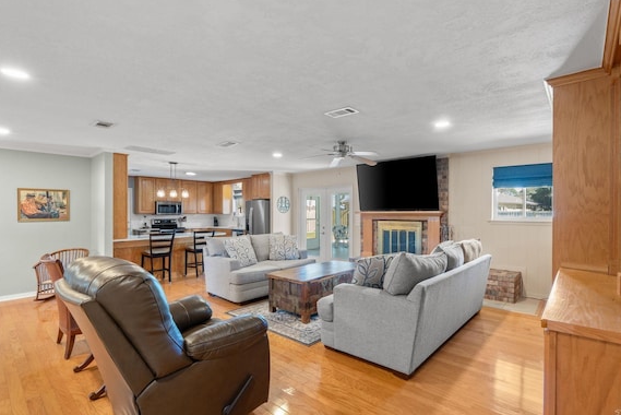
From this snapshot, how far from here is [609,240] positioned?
2.09 m

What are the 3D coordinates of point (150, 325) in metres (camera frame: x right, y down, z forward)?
(-0.78, 0.58, 1.57)

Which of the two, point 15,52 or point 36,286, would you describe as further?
point 36,286

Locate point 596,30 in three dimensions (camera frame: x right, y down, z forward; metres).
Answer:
(1.62, -1.01, 1.73)

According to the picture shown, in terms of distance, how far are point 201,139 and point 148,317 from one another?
10.9ft

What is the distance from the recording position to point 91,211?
5857 mm

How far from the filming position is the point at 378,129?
12.9 feet

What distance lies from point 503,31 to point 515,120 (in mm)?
2175

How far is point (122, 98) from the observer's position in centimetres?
288

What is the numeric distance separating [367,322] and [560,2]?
8.07ft

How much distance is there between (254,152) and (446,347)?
13.3 ft

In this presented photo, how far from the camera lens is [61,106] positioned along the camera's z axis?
3097mm

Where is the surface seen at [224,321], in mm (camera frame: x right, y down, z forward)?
(-546, 728, 2031)

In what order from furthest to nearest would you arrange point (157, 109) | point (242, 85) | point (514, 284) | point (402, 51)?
point (514, 284)
point (157, 109)
point (242, 85)
point (402, 51)

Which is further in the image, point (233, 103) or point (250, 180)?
point (250, 180)

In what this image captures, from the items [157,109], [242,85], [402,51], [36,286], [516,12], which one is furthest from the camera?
[36,286]

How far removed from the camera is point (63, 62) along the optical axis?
2200mm

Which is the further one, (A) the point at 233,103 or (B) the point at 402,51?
(A) the point at 233,103

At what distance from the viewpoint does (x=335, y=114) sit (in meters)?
3.31

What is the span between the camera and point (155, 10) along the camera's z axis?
1.61 meters

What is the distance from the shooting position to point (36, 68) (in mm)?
2287

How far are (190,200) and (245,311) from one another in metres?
6.41

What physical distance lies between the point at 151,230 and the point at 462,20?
29.4 ft
